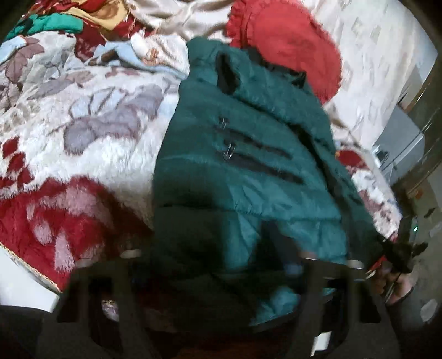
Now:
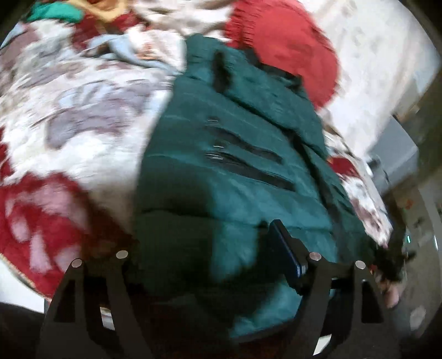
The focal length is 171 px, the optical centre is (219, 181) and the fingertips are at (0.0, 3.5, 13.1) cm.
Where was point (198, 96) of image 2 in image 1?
[206, 98]
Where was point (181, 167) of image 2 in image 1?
[194, 165]
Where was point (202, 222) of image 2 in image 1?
[217, 215]
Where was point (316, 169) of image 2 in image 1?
[323, 163]
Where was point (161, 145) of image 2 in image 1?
[175, 146]
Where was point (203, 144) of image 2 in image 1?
[214, 143]
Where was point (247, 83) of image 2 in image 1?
[252, 82]
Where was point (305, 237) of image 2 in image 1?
[314, 227]
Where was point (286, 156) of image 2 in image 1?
[294, 151]
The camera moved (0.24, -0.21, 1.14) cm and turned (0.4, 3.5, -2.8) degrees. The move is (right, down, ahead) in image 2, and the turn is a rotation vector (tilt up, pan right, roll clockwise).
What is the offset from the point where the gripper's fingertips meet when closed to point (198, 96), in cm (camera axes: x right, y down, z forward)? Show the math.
Match in image 1: (206, 98)
Lens distortion: small
Without the rotation = (206, 98) rotated by (-0.4, -3.5, 2.8) degrees = (200, 98)
Parallax in x = 200 - 198 = 2 px, too small to triangulate
Depth by eye ≈ 18.6 cm
Right of the camera ≈ -2.5 cm
Down from the camera ≈ -10.1 cm
From the fingertips = (right, down, depth) - fingertips = (-2.5, -10.1, 18.6) - (0.0, 3.5, 13.1) = (-2.5, -13.6, 5.5) cm
Is that point where the fingertips would close? no
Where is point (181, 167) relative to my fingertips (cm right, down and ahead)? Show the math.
Match in image 1: (194, 165)
Lens distortion: small
Without the rotation = (194, 165) rotated by (-0.4, -3.5, 2.8) degrees = (184, 165)
Parallax in x = 184 - 181 = 3 px, too small to triangulate
Depth by eye ≈ 11.2 cm
Right of the camera = (x - centre x) × depth / focal length = (181 - 219) × 11.2 / 171 = -2.5 cm
Down from the camera = (y - centre y) × depth / focal length = (167 - 181) × 11.2 / 171 = -0.9 cm
From the fingertips = (right, down, depth) - fingertips = (-2.5, -0.9, 11.2) - (0.0, 3.5, 13.1) = (-2.5, -4.4, -1.9) cm
Is that point where the fingertips would close? no
